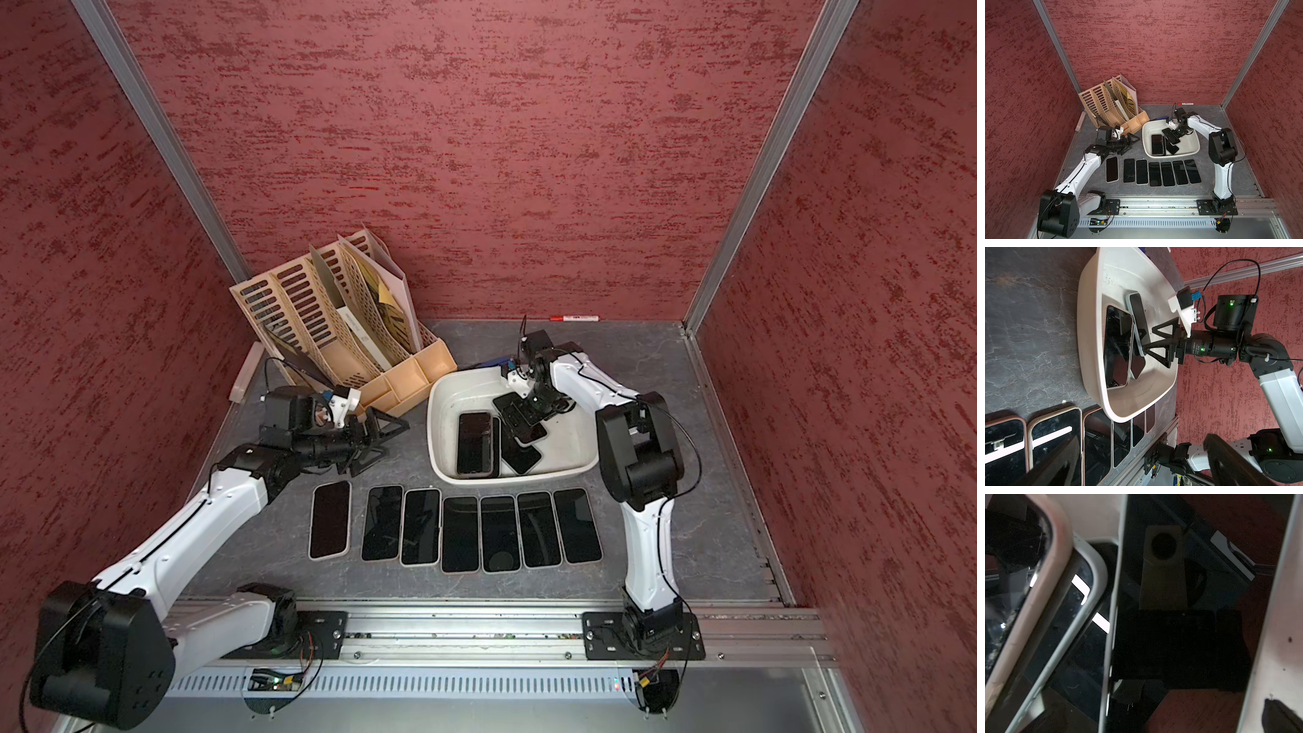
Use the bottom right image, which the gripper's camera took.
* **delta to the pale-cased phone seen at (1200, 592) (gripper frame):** 0.7in right; 1.7in up; 1.1in forward
